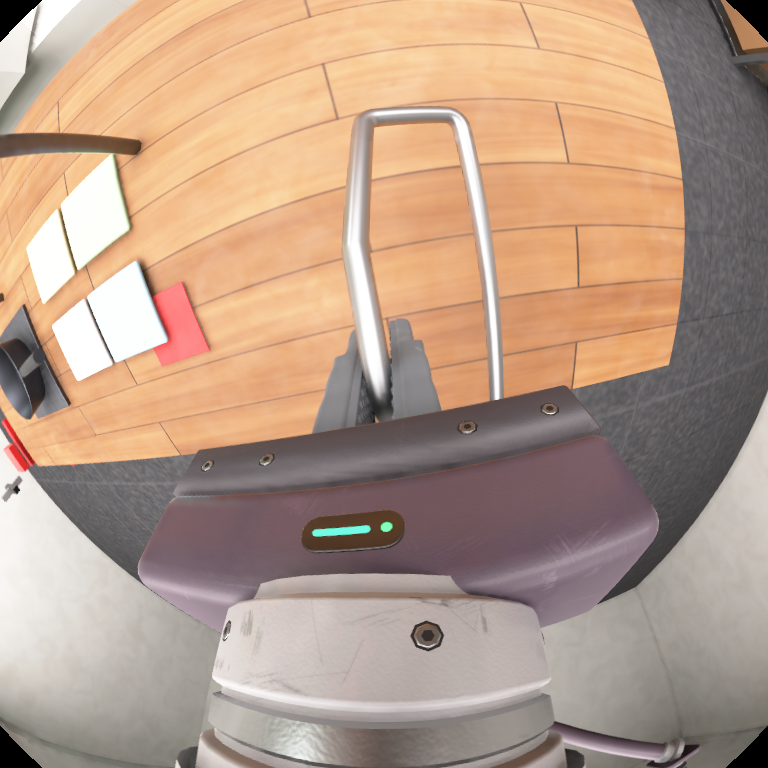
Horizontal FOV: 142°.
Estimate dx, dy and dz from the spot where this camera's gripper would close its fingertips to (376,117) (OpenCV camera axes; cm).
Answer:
(-0.4, -11.3, -6.4)

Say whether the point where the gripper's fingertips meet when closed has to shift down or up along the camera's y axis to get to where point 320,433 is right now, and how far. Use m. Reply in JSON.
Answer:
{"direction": "down", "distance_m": 0.039}

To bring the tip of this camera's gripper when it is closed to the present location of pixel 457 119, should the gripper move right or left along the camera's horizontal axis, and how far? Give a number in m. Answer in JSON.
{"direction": "right", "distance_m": 0.043}

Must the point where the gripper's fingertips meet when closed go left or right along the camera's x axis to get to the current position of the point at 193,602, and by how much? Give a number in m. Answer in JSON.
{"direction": "left", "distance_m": 0.040}

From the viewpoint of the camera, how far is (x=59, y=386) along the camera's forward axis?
13.89 inches

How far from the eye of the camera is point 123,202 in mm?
225

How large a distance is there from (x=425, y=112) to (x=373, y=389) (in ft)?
0.507

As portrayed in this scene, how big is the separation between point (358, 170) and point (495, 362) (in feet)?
0.511

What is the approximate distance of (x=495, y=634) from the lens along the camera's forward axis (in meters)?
0.030

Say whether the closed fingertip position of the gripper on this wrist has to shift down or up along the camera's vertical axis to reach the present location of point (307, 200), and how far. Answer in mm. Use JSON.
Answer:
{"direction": "up", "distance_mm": 149}

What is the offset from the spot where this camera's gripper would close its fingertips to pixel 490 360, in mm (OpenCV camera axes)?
(77, 9, 31)

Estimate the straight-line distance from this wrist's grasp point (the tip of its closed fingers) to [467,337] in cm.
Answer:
17.1

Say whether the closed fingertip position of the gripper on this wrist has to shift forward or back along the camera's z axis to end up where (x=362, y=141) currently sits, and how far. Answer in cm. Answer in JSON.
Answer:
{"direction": "back", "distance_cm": 6.7}

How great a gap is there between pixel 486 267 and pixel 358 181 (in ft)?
0.326

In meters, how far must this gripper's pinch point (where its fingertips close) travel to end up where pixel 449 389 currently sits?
0.195

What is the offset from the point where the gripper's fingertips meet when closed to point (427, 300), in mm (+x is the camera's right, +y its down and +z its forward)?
(45, -59, 122)

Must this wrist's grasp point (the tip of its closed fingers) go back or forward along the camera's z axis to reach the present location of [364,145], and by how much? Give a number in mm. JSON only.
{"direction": "back", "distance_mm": 67}

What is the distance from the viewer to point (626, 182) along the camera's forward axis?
0.220 m

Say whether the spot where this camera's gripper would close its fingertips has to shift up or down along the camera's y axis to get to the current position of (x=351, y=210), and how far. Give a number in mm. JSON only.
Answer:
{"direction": "up", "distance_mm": 48}

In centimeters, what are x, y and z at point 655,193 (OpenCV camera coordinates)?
(32.7, -23.0, 21.9)
